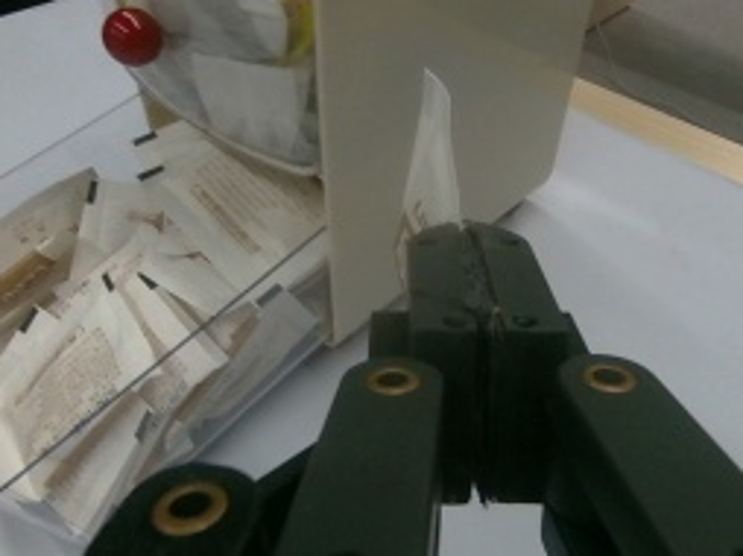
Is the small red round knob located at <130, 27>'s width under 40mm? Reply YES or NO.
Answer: YES
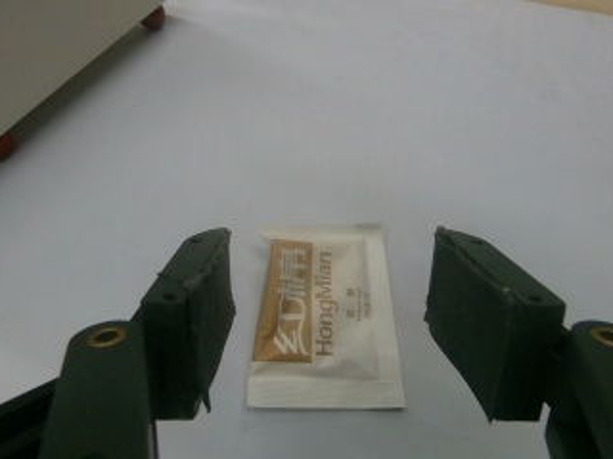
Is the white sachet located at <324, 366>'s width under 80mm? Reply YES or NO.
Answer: YES
